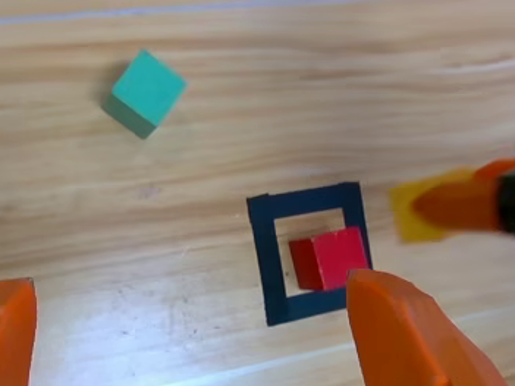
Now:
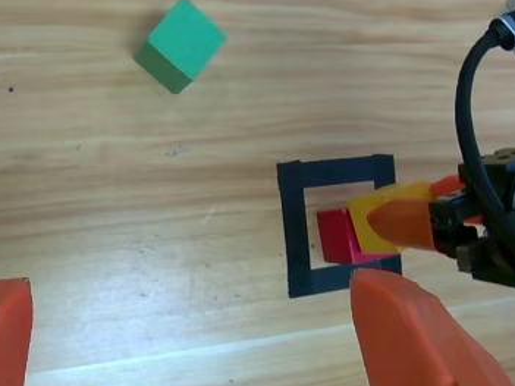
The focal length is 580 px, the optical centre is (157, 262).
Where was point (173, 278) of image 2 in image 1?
[153, 314]
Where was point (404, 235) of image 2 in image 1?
moved
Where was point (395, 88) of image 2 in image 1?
[356, 119]
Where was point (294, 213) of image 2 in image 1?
[266, 244]
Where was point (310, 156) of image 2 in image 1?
[278, 188]
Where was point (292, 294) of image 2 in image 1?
[270, 322]
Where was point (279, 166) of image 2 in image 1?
[248, 200]
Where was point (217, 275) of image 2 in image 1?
[196, 308]
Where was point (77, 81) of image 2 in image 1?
[49, 134]
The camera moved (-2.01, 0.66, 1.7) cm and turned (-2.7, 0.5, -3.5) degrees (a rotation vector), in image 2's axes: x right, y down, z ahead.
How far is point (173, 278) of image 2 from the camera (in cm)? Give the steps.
In image 1: (153, 314)
Lens distortion: small
Corrected for the turn = (153, 314) rotated by (2.7, -0.5, 3.5) degrees = (146, 286)
Disparity in x = 146 - 173 = -27 px
Pixels from centre = 146 - 157 = -11 px
Depth = (focal length × move right - pixels from centre × move ahead) / disparity = (580 × (-2.01) - (-11) × 1.7) / (-27) = (-1165.8 - (-18.7)) / (-27) = -1147.1 / (-27) = 42.5 cm
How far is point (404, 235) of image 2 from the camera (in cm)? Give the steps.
In image 1: it moved, so can't triangulate
Depth by eye ≈ 35.6 cm
